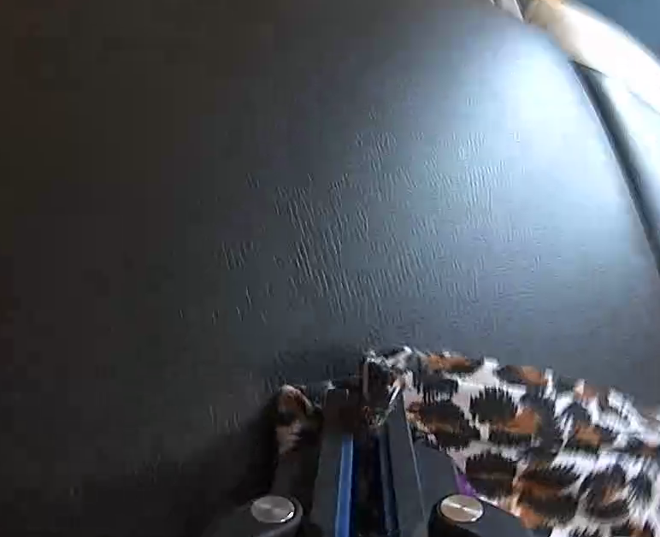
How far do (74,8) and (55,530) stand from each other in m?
0.173

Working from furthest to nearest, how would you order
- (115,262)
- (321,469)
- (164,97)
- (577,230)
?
(577,230), (164,97), (115,262), (321,469)

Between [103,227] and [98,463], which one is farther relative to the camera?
[103,227]

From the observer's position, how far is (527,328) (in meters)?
0.170

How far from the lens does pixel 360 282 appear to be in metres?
0.152

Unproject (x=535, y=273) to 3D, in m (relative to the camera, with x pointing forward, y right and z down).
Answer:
(0.187, 0.077, 0.002)

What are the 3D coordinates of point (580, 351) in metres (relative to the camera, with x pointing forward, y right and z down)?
(0.176, 0.091, 0.031)

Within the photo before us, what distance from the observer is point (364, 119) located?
19.2cm

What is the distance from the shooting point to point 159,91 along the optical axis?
0.521 ft

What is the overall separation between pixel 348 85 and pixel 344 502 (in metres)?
0.161

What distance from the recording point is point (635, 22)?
78.1cm

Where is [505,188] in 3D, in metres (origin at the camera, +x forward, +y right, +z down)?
(0.207, 0.072, -0.033)

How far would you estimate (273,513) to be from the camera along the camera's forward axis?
0.076 meters

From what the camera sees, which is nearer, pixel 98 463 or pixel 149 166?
pixel 98 463

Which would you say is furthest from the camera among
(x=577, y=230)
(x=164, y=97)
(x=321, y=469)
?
(x=577, y=230)

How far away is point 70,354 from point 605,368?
0.178 meters

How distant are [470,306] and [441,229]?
1.16 inches

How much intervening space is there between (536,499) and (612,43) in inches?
30.36

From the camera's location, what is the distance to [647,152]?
30.6cm

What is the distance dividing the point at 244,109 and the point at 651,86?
2.380 ft

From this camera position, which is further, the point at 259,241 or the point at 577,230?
the point at 577,230

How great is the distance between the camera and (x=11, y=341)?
10.3 cm

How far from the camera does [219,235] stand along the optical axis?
0.141 metres
